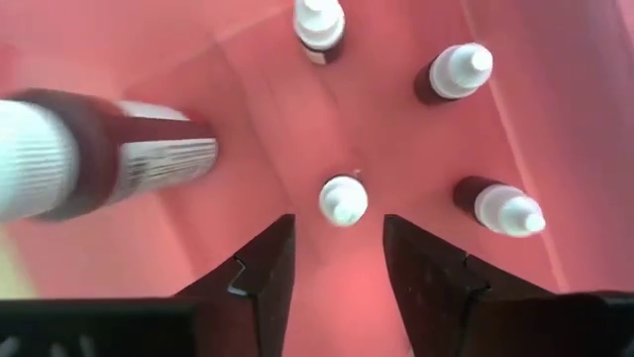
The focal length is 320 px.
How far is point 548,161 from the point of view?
0.14m

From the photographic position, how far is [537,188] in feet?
0.48

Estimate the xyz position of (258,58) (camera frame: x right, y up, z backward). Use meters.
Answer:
(-0.027, 0.056, -0.151)

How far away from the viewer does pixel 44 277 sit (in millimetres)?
176

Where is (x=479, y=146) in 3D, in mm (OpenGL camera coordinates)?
(75, 14, -147)

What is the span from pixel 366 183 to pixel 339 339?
8.2 cm

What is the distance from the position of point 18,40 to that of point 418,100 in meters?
0.20

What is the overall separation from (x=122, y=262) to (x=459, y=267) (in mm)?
169

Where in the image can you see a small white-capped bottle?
(343, 199)

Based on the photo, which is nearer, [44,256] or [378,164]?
[378,164]

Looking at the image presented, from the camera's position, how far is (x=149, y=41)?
0.15 meters

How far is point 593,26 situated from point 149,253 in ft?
0.76

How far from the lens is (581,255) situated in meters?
0.15

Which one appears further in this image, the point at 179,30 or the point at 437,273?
the point at 179,30

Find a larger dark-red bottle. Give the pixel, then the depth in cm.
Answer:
(109, 163), 8.4 cm

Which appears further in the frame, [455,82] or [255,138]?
[255,138]

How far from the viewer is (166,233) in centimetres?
16.6

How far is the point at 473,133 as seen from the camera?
0.481 feet

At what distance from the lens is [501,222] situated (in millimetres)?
111
